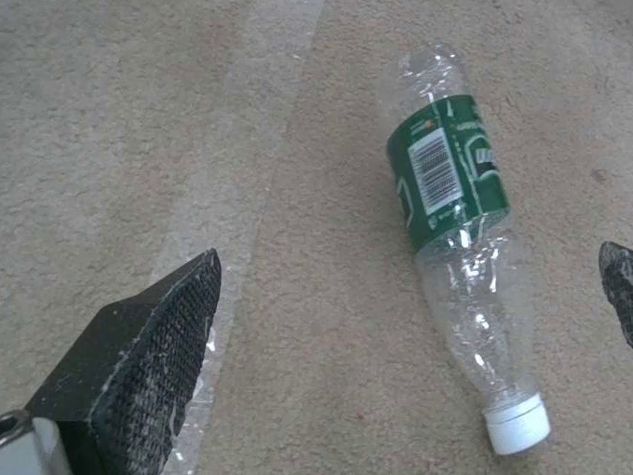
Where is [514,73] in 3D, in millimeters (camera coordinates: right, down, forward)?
(169, -105, 371)

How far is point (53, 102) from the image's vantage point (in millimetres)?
291

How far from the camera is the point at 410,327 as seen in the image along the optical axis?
0.272 metres

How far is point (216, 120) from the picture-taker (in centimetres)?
30.5

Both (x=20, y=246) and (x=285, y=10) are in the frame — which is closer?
(x=20, y=246)

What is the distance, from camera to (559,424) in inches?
10.30

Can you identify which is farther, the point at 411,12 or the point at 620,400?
the point at 411,12

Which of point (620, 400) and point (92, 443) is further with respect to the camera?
point (620, 400)

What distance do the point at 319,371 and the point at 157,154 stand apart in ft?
0.459

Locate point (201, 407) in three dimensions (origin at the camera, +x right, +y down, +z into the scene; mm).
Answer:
(-58, 66, 239)

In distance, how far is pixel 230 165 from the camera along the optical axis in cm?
29.4

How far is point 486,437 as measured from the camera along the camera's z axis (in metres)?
0.253

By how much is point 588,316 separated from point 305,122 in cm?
22.1

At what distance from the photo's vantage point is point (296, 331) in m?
0.261

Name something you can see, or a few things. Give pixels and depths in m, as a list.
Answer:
- bottle (456,222): 0.237 m

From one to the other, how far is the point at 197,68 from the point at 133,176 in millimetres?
75

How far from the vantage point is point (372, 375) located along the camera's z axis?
0.257m

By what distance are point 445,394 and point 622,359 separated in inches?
5.30
